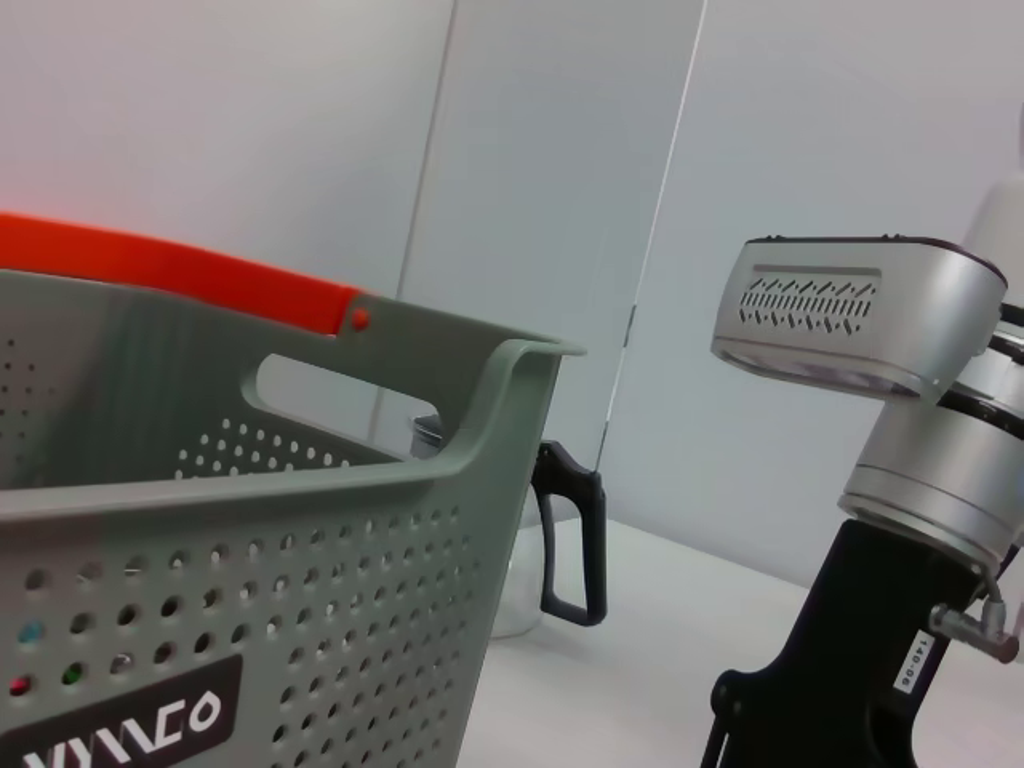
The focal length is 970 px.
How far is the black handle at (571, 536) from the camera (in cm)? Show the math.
Physical size ≈ 10.5 cm
Edge pixels: (565, 450), (578, 624)
Size in pixels = √((578 − 565)² + (624 − 450)²) = 174 px
Depth = focal length × physical size / size in pixels = 970 × 10.5 / 174 = 58.5 cm
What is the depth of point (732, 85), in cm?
90.6
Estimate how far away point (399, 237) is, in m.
0.618
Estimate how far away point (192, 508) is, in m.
0.194
